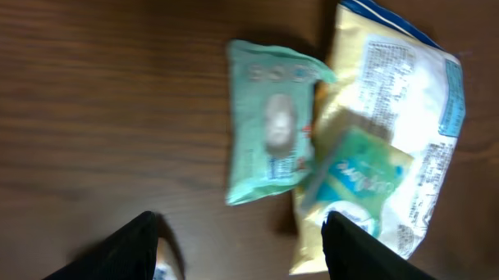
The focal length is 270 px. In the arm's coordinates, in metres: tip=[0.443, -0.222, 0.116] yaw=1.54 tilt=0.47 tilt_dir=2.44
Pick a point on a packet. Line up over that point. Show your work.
Packet: at (275, 74)
Going straight down, the gripper lands at: (190, 162)
Offset right in the picture ~ 0.053 m
Offset up in the picture ~ 0.067 m
Picture right, in the arm's axes = (cos(yaw), sin(yaw)) = (cos(1.54), sin(1.54)) = (0.031, 1.000)
Picture up, in the arm's axes = (-sin(yaw), cos(yaw)) = (-1.000, 0.031)
Move = offset right * picture right + offset up * picture up = 0.053 * (0.031, 1.000) + 0.067 * (-1.000, 0.031) = (-0.065, 0.055) m
New position = tip + move = (0.443, -0.222) + (-0.065, 0.055) = (0.378, -0.167) m
Distance to move = sqrt((-0.065)**2 + 0.055**2) = 0.085 m
Lined up before the move (within 0.02 m)? 0.085 >= 0.02, so no
